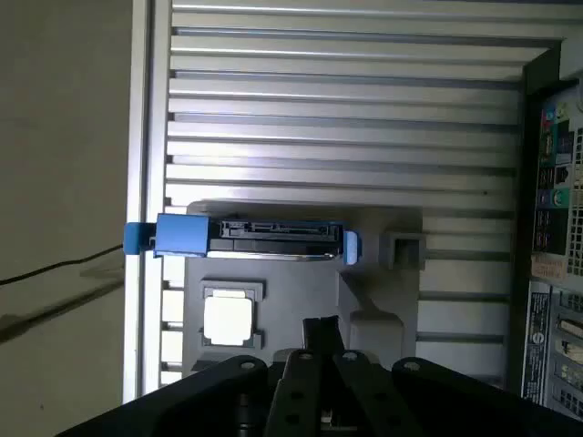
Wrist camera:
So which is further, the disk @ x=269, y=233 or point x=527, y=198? point x=527, y=198
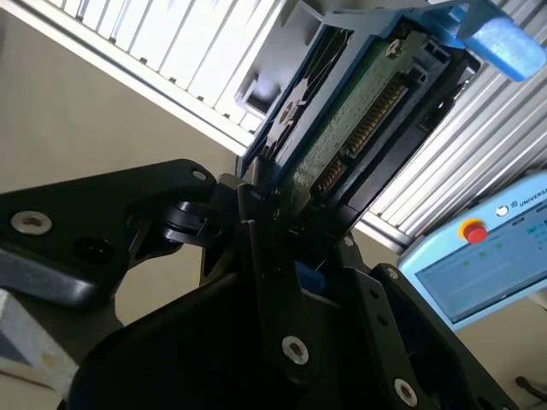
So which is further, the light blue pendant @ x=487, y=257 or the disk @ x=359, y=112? light blue pendant
